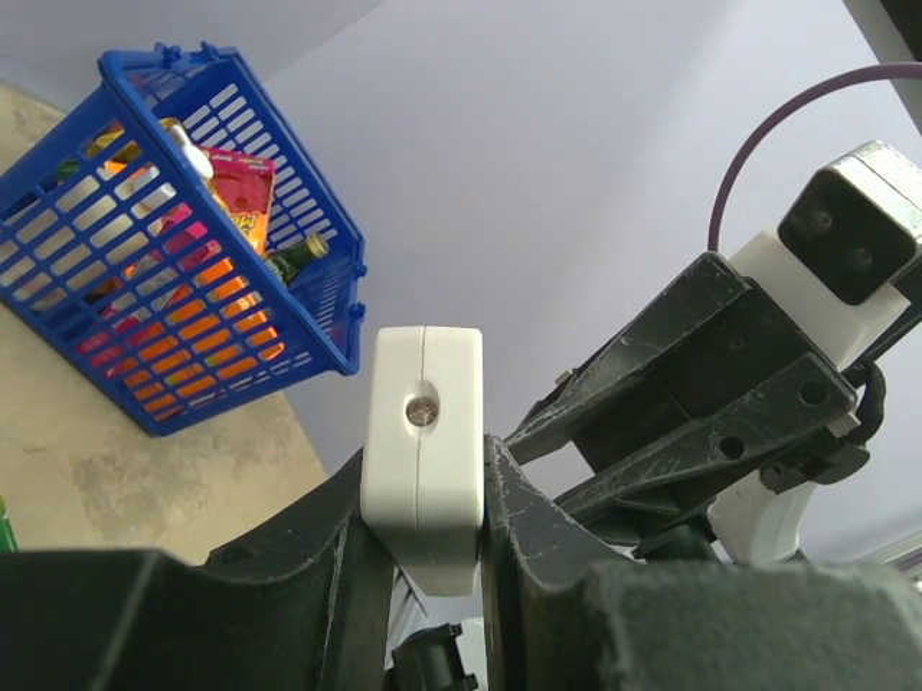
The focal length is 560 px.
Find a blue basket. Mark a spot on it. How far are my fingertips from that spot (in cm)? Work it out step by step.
Where the fingertips would meet: at (439, 442), depth ≈ 14.8 cm
Blue basket: at (254, 337), depth ≈ 48.7 cm
Ahead = object depth - fingertip depth = 48.7 - 14.8 = 33.9 cm
Right of the fingertips ≈ -18.0 cm
Down from the fingertips ≈ -3.5 cm
Distance = √(ahead² + right² + down²) = √(33.9² + (-18.0)² + (-3.5)²) = 38.5 cm
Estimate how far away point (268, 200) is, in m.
0.70
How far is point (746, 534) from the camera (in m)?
0.45
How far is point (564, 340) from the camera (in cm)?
79.6
